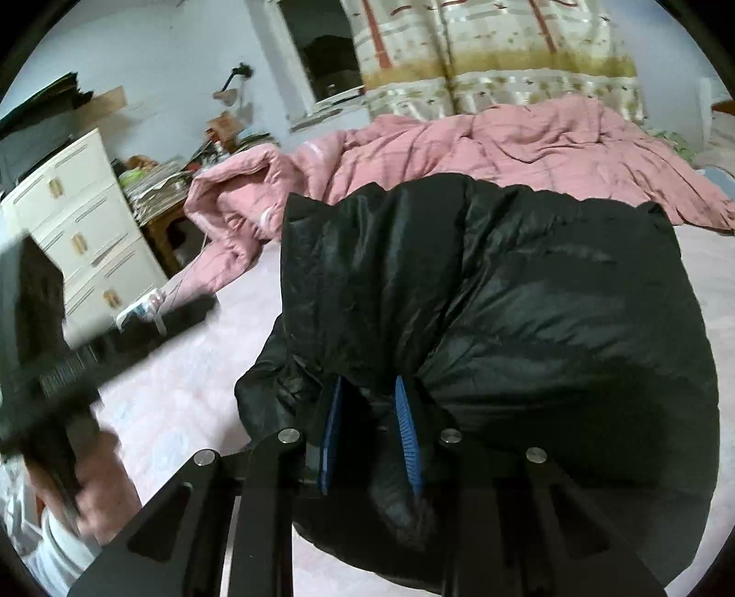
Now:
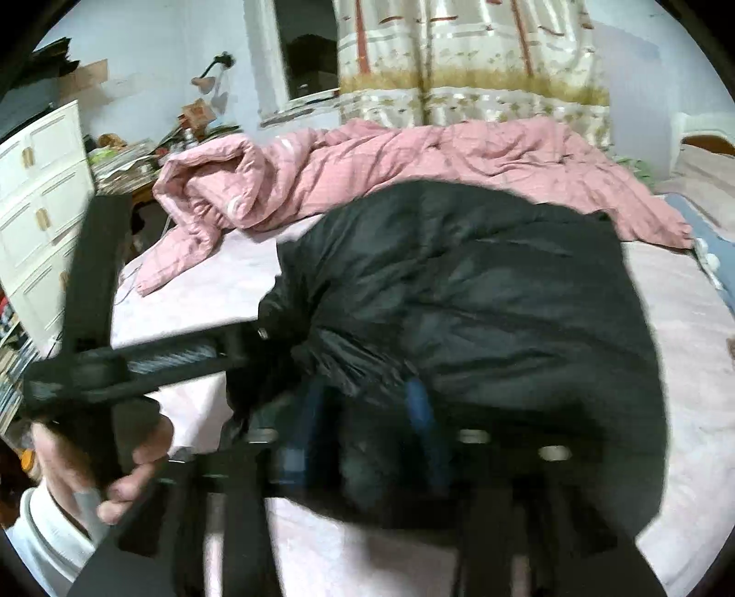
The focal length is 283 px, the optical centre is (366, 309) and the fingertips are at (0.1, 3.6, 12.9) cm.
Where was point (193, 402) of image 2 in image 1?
[216, 409]
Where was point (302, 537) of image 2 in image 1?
[327, 567]
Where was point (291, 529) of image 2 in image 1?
[316, 558]
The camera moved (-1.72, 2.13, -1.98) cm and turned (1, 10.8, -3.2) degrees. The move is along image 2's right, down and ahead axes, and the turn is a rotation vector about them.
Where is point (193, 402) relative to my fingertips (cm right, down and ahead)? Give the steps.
Same point in image 1: (216, 409)
Lens distortion: too large to triangulate
Depth ≈ 24.1 cm
Right of the camera ≈ -17.9 cm
Down from the camera ≈ 9.6 cm
From the fingertips = (right, down, depth) - fingertips = (-17.9, 9.6, 24.1) - (0.1, 3.6, 12.9) = (-18.0, 6.0, 11.2) cm
Between the fingers? no
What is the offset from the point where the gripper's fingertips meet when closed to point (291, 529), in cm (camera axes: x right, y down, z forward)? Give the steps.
Same point in image 1: (316, 558)
Lens distortion: noticeable, but triangulation still works here
Corrected for the turn = (316, 558) rotated by (-1, -10.8, 3.2) degrees = (242, 577)
Shift in x = 242 - 291 = -49 px
Pixels from centre = 242 - 366 = -124 px
Depth = (focal length · move right - pixels from centre · move ahead) / shift = (283 · (-1.72) - (-124) · (-1.98)) / (-49) = (-486.76 - 245.52) / (-49) = -732.28 / (-49) = 14.9 cm
Right of the camera ≈ -5.4 cm
Down from the camera ≈ 15.6 cm
From the fingertips = (right, down, depth) - fingertips = (-5.4, 15.6, 14.9) - (0.1, 3.6, 12.9) = (-5.5, 12.0, 2.0) cm
Between the fingers? no
